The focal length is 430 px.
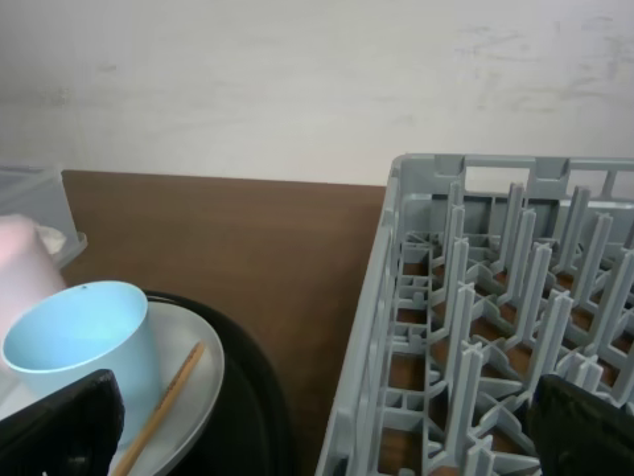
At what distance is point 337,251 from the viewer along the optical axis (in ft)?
1.573

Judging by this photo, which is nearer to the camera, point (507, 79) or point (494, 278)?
point (494, 278)

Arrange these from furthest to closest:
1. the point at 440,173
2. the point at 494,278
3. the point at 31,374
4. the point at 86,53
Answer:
the point at 86,53, the point at 440,173, the point at 494,278, the point at 31,374

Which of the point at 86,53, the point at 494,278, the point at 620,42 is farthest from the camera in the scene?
the point at 86,53

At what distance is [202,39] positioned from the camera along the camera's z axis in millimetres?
595

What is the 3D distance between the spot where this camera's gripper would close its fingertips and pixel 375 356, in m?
0.128

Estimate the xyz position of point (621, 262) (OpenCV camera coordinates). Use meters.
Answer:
(0.208, 0.017, 0.286)

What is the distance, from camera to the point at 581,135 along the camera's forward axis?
0.520 m

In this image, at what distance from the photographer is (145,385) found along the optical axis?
272 mm

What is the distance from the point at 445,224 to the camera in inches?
16.62

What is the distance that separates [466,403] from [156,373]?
0.639ft

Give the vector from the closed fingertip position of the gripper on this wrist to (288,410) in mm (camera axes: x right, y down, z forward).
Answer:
(-20, 77, 182)

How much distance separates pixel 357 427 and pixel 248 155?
53.9 cm

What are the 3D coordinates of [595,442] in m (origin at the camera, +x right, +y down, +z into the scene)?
(0.048, 0.035, 0.072)

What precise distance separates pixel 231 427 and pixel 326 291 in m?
0.167

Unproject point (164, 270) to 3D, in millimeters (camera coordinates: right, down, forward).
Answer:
(-165, 35, 468)

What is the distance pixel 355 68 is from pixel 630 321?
416 millimetres

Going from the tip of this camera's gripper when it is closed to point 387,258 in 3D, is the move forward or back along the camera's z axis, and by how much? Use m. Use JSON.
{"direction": "forward", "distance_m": 0.192}

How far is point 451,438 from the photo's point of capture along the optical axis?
0.793 feet

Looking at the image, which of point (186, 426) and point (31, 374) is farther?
point (186, 426)

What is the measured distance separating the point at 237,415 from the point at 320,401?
0.190 feet

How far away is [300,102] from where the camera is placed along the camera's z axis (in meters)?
0.600

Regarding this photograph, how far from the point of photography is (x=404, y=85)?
55.1 centimetres

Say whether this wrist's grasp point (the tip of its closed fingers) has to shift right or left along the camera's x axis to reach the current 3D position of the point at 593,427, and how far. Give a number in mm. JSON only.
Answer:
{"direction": "right", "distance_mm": 46}

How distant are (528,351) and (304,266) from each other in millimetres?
228

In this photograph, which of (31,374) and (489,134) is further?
(489,134)

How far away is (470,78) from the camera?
0.526 m
